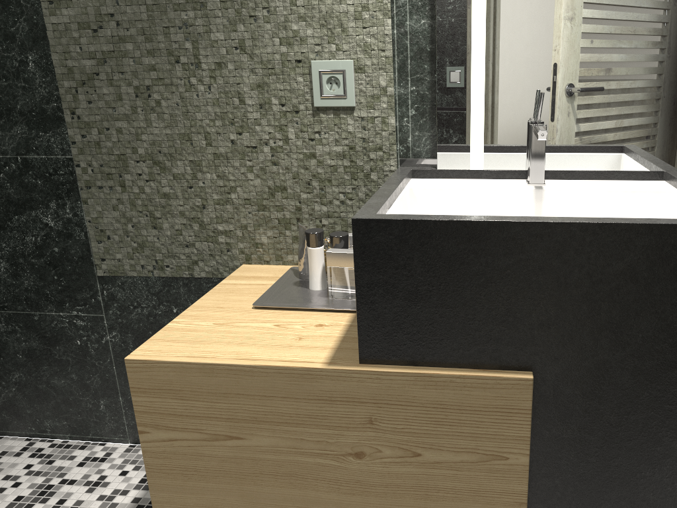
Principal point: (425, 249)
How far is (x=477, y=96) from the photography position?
160 cm

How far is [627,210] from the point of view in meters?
1.52

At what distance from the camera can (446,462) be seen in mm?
1264

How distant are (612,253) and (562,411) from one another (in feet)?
1.18

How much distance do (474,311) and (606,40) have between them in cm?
85

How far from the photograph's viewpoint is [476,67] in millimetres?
1575

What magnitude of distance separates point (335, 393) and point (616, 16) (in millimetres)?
1174

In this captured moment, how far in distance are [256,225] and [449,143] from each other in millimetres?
674

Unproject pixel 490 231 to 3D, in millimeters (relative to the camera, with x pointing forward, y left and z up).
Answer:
(1120, -126, 36)

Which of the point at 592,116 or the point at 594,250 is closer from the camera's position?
the point at 594,250

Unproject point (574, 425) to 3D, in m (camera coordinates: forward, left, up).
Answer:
(1.23, -0.32, -0.37)

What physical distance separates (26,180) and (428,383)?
1556 millimetres

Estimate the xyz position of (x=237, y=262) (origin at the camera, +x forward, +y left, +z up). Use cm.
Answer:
(188, 61, -4)

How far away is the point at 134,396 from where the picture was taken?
1306 mm

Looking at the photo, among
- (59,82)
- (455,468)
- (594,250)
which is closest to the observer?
(594,250)

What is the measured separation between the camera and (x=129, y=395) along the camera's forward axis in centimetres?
210

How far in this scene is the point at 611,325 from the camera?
115cm

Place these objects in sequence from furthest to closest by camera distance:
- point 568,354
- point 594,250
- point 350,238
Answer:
point 350,238 > point 568,354 > point 594,250

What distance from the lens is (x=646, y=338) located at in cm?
115

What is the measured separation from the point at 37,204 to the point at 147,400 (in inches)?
39.9

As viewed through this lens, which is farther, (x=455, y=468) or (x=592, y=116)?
(x=592, y=116)

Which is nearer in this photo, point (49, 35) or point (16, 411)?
point (49, 35)

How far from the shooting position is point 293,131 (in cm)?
173
